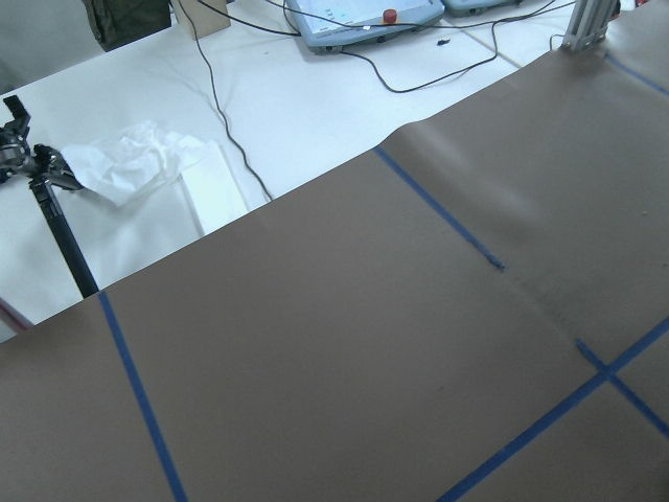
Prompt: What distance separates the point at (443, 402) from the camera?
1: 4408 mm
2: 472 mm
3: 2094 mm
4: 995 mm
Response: 2: 472 mm

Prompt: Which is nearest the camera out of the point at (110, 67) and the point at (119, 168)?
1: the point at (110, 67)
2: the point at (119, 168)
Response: 2: the point at (119, 168)

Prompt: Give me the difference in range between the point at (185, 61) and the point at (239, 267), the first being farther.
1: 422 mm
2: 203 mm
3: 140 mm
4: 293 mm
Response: 1: 422 mm

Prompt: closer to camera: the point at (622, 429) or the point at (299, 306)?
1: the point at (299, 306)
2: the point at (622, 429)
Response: 2: the point at (622, 429)

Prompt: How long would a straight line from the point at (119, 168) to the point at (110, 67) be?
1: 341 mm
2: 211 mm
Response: 1: 341 mm

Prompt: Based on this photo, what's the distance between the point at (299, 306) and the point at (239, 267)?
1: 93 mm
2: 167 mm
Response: 1: 93 mm

